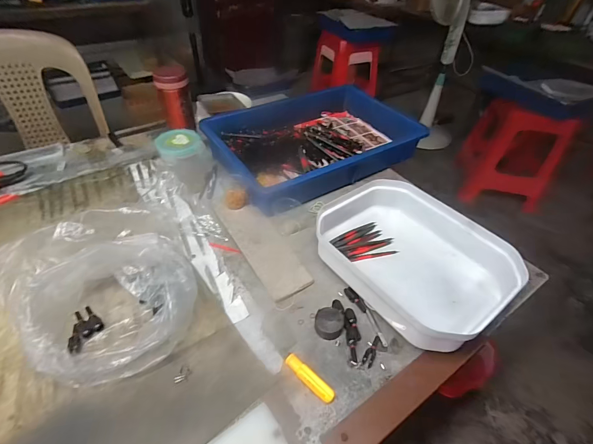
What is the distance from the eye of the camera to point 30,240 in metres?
0.409

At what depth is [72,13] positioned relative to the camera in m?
1.775

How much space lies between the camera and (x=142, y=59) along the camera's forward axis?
6.961ft

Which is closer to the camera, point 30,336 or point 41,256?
point 30,336

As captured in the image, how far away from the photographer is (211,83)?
2.468 m

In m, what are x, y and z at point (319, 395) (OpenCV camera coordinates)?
(0.026, 0.201, 0.369)

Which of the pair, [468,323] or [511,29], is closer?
[468,323]

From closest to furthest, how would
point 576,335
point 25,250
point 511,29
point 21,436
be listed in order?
point 21,436 < point 25,250 < point 576,335 < point 511,29

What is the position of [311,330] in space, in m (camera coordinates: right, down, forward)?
(0.020, 0.148, 0.433)

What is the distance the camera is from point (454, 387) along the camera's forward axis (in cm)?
102.7

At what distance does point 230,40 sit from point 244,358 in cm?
250.1

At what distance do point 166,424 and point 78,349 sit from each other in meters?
0.152

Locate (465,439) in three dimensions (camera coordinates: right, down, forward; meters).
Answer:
(0.490, 0.635, 0.930)

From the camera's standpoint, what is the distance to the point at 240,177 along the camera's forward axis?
0.582m

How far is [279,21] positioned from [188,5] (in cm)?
71.2

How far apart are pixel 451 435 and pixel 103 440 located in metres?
0.974

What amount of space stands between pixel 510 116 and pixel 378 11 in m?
1.182

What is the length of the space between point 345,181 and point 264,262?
258 mm

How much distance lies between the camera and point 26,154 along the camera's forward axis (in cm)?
66.7

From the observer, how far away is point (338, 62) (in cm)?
197.0

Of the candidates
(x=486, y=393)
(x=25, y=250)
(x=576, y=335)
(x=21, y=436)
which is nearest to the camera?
(x=21, y=436)

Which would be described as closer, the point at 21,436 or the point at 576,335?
the point at 21,436

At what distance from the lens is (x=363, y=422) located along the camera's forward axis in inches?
14.17
